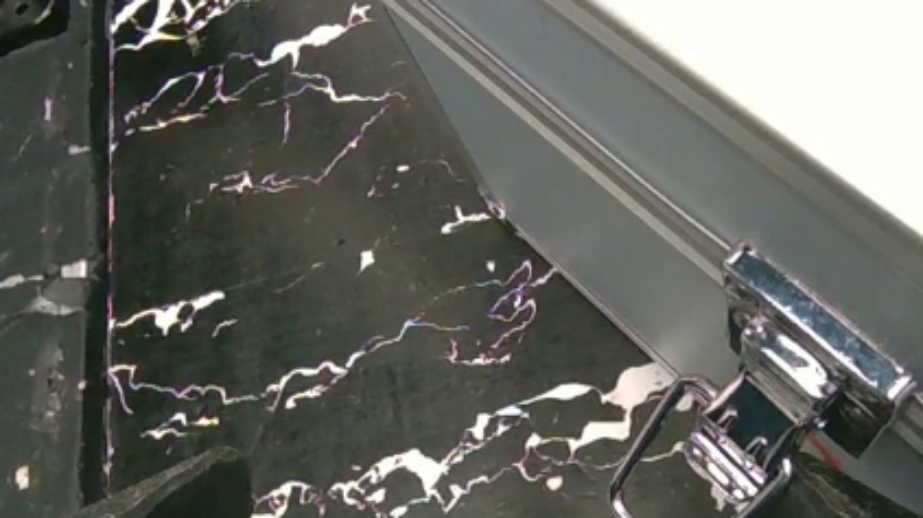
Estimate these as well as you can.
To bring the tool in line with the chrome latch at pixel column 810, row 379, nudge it right.
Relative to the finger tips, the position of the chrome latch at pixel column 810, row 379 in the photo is higher.
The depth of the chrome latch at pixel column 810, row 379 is 0.116m.
